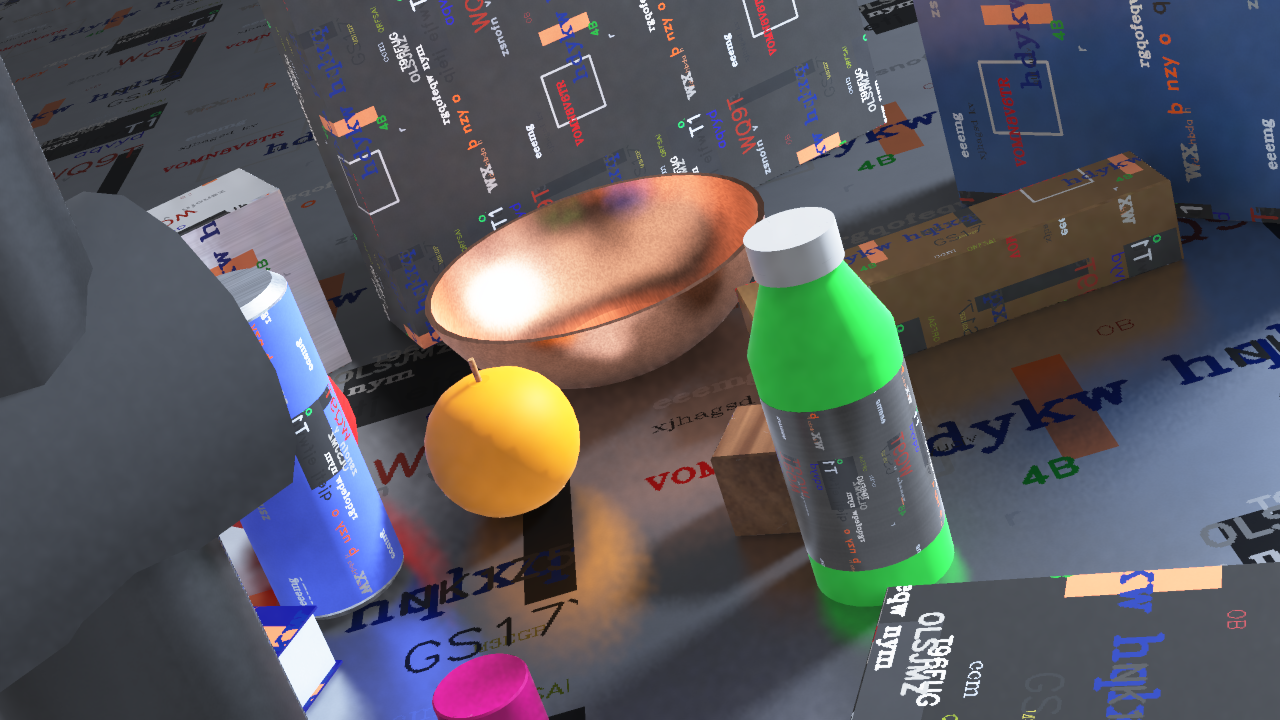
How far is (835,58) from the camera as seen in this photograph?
0.954 metres

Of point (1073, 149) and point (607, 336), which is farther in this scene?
point (1073, 149)

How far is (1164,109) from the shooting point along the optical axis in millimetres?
756

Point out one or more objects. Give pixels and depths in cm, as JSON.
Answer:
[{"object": "bottle", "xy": [842, 414], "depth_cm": 56.5}]

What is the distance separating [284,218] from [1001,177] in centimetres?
34.8

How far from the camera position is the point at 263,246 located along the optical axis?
2.860 feet

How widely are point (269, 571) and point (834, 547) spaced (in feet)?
0.762

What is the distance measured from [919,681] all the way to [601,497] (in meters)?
0.287

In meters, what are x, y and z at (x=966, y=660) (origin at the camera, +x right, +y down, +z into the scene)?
(0.082, 0.076, 0.446)

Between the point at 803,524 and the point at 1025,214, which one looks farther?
the point at 1025,214

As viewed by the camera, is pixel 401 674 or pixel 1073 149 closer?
pixel 401 674

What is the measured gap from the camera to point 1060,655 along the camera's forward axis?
0.437 meters

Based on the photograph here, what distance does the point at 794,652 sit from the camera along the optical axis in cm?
59.1

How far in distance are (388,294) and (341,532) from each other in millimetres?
255

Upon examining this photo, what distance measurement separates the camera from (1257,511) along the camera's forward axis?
58.3cm

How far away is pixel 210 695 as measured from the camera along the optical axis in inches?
17.59

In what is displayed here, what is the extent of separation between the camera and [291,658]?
644 millimetres

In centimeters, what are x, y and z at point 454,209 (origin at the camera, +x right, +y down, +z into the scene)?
(-9.2, -7.5, 88.2)
